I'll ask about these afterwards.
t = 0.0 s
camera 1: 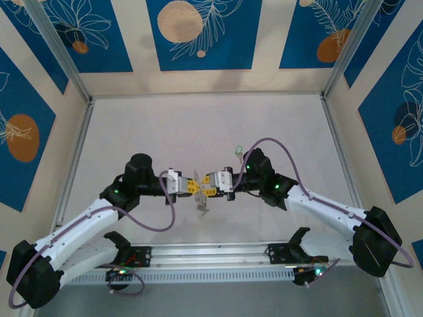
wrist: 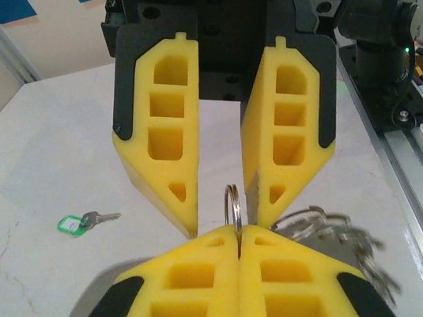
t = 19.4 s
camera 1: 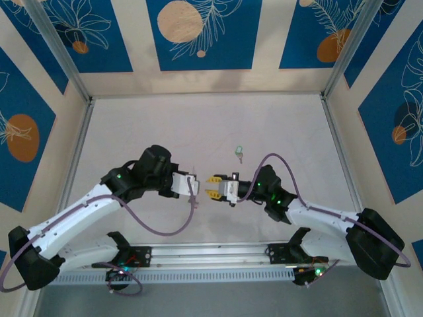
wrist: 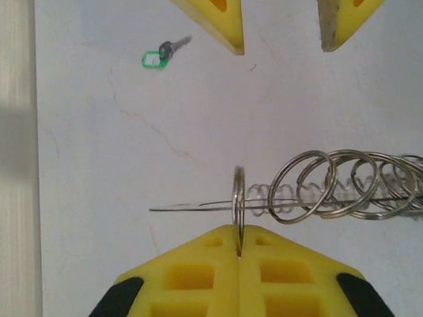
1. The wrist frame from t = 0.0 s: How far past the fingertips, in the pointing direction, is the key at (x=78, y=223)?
9.0 inches
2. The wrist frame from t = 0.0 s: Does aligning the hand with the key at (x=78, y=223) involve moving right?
nope
